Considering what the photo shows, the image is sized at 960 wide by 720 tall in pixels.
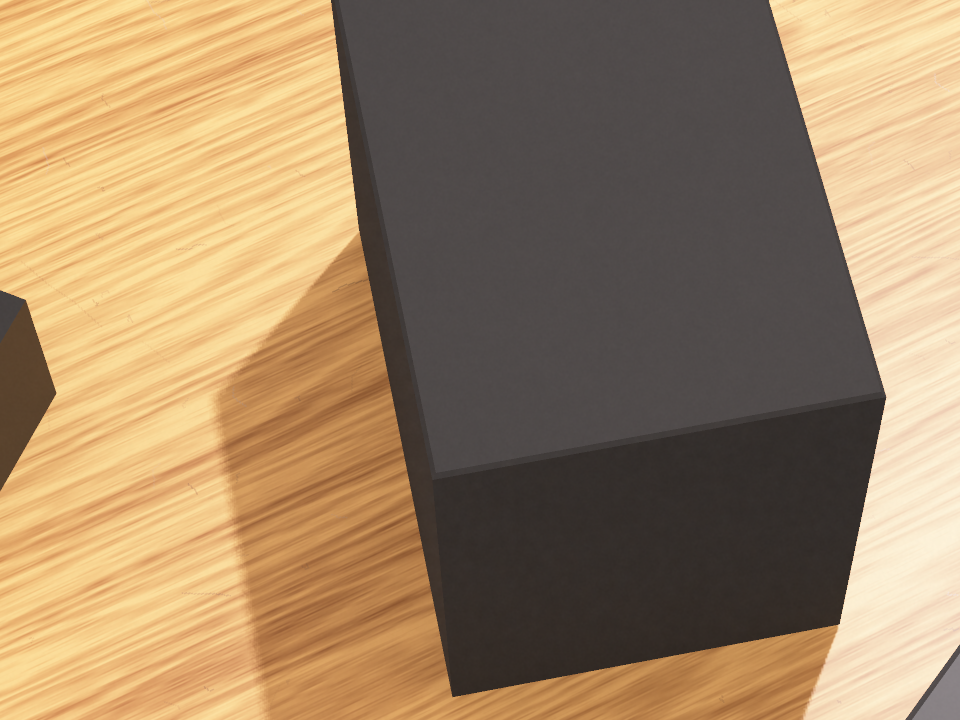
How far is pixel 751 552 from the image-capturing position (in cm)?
53.6

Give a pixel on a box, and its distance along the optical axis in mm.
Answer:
(608, 326), 498 mm

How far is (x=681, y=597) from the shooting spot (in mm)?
548

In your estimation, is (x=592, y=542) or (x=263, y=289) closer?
(x=592, y=542)

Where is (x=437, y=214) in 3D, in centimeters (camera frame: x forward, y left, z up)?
(51.0, 0.8, 2.6)

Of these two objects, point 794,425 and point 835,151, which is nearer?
point 794,425

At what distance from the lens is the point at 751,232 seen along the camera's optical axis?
50.6 cm

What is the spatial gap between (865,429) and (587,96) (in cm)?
8.0

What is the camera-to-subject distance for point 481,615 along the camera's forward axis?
538mm

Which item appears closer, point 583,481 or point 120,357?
point 583,481

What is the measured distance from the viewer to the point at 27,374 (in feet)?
1.927

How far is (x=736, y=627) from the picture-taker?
1.858 ft

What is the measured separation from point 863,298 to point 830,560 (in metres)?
0.085

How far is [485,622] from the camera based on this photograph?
0.541 m

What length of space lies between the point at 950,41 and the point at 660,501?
0.598ft

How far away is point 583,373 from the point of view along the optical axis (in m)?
0.493

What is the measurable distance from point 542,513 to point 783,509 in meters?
0.048

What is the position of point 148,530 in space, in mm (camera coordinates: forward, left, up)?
(591, 69, -35)
